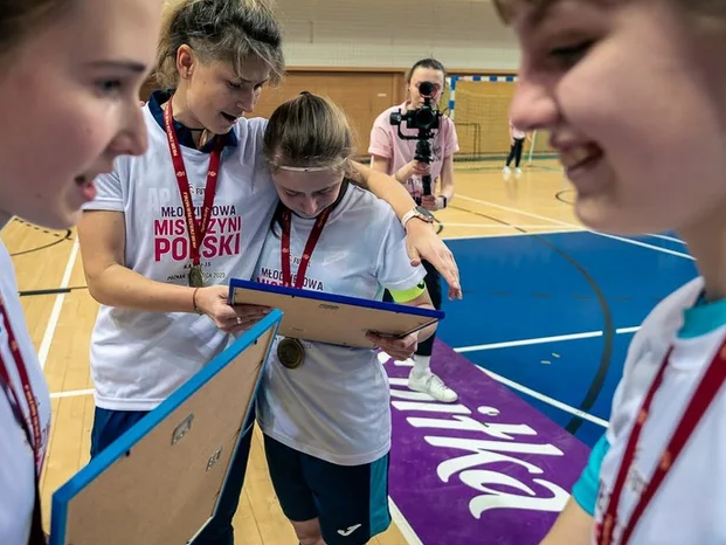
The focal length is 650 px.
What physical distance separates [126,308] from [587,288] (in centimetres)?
501

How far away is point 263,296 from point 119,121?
886 mm

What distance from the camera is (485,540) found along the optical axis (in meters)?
2.63

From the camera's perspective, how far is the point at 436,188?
4.21 m

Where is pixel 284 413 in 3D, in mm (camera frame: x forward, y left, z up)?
(1933, 239, -419)

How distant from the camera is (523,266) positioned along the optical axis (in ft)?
21.9

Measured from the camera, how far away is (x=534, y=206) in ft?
33.6

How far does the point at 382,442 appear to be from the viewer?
6.48 ft

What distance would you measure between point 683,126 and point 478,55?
17.3 metres

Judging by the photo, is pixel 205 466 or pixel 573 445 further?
pixel 573 445

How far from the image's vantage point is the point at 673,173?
61cm

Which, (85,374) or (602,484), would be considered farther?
(85,374)

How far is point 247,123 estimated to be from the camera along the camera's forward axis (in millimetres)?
1852

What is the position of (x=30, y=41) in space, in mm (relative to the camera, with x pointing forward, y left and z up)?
(614, 335, 233)

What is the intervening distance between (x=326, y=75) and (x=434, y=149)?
39.1 ft

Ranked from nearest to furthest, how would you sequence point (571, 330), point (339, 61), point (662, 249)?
point (571, 330)
point (662, 249)
point (339, 61)

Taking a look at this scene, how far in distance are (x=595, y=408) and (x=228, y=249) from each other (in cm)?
268

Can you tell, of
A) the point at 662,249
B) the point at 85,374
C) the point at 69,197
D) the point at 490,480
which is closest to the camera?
the point at 69,197

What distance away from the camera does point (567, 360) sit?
4.39 metres

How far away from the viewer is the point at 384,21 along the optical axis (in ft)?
51.4

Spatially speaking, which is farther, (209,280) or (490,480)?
(490,480)

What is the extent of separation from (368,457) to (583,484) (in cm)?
103

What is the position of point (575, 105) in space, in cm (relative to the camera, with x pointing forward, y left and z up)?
(61, -19, 15)
